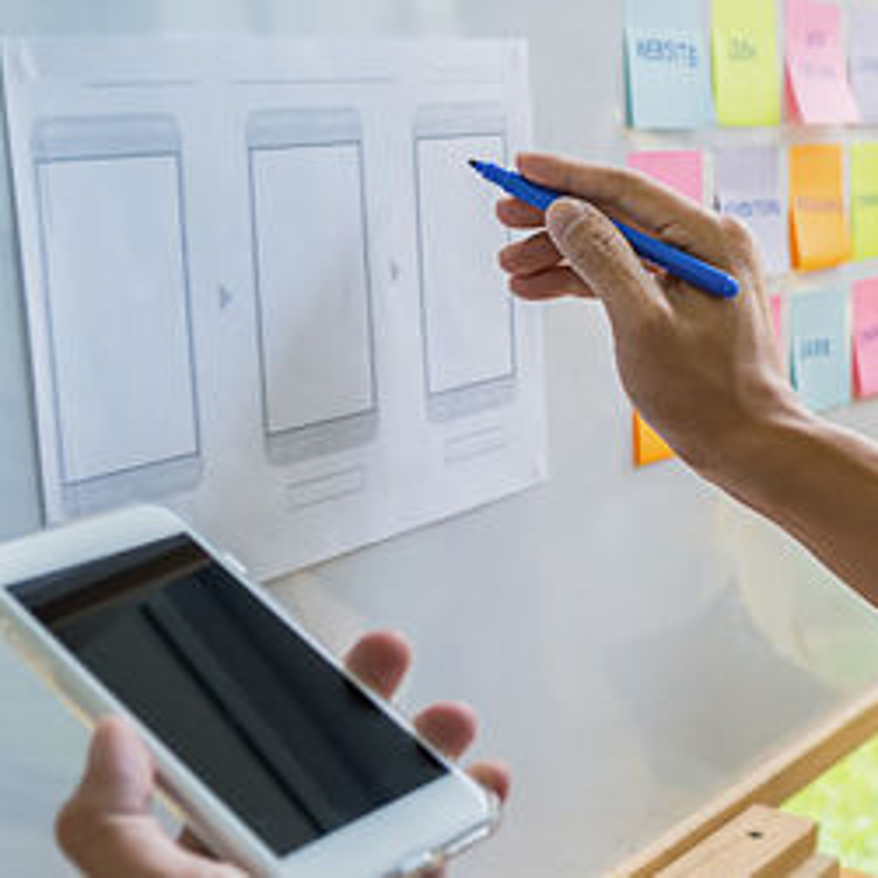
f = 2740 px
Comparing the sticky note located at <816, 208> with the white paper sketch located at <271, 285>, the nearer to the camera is the white paper sketch.
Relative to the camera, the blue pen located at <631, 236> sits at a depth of 1.3m.
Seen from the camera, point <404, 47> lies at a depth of 1.3m.
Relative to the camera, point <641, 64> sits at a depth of 1.4m.
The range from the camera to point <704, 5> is 1.5m.
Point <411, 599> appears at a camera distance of 1.3m.
